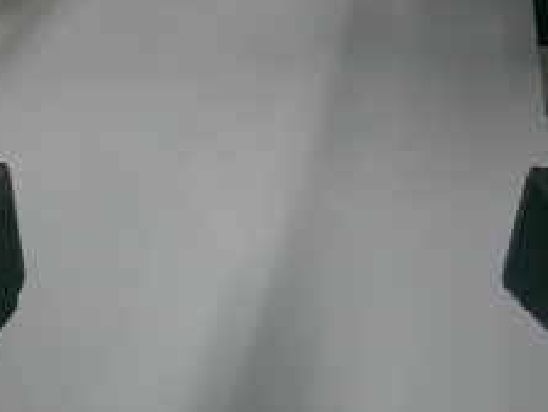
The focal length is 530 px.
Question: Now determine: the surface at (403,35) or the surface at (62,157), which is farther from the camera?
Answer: the surface at (403,35)

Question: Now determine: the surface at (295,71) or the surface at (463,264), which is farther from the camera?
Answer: the surface at (295,71)

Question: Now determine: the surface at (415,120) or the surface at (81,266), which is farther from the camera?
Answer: the surface at (415,120)

